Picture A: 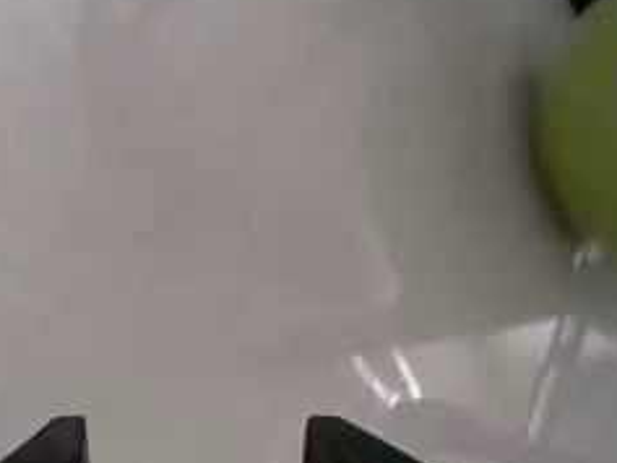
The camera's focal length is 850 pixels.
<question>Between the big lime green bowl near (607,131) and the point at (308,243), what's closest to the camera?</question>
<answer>point at (308,243)</answer>
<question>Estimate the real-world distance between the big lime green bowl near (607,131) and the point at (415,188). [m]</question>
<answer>0.111</answer>
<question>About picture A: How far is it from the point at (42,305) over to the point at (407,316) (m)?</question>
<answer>0.200</answer>
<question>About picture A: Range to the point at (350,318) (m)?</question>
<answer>0.362</answer>
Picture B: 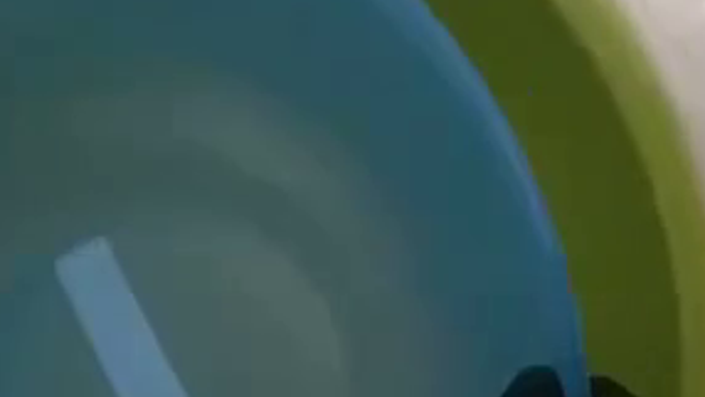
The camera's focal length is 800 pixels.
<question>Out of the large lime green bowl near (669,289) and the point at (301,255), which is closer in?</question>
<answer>point at (301,255)</answer>
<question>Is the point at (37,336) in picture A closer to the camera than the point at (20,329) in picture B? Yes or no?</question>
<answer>no</answer>
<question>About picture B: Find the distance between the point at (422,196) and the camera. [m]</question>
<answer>0.126</answer>
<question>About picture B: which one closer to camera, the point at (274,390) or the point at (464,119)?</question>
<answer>point at (464,119)</answer>
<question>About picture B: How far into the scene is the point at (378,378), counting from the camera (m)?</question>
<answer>0.136</answer>
